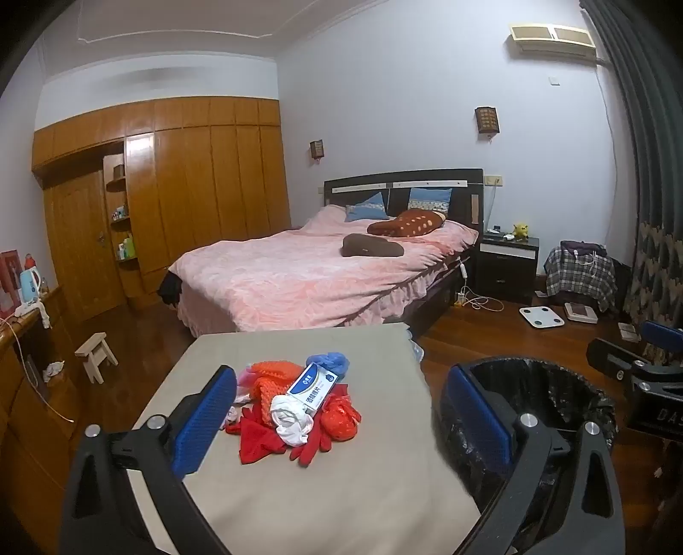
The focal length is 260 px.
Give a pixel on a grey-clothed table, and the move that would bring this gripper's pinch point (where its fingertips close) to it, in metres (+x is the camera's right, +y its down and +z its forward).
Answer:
[298, 482], offset (-0.057, 0.222, 0.148)

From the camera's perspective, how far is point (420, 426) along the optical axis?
1.163ft

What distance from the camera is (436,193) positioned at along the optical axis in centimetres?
209.9

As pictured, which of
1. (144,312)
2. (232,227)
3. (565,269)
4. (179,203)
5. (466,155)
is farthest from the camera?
(232,227)

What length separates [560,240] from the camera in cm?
155.0

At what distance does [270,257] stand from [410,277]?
787mm

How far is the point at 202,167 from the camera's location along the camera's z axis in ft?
8.74

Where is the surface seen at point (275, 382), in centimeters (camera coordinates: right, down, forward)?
(-10.6, 14.9, 39.8)

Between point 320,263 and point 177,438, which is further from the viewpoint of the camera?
point 320,263

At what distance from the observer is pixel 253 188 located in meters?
3.27

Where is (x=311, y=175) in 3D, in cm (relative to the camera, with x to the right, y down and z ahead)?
(-40.3, -154.3, 326.1)

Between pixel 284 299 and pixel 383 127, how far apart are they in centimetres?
236.3

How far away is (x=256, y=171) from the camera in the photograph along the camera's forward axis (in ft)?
10.62

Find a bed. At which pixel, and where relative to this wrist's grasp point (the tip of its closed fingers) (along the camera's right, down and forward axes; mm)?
[324, 273], offset (-71, -106, 944)

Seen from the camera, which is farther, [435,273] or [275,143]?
[275,143]

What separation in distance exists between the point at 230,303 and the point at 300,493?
2.379 feet

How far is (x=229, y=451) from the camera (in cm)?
32.6

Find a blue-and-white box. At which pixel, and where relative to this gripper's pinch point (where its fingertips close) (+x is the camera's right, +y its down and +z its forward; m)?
(313, 389), offset (-0.044, 0.123, 0.268)

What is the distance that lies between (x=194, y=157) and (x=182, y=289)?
2030mm

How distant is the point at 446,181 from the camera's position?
207.9 cm
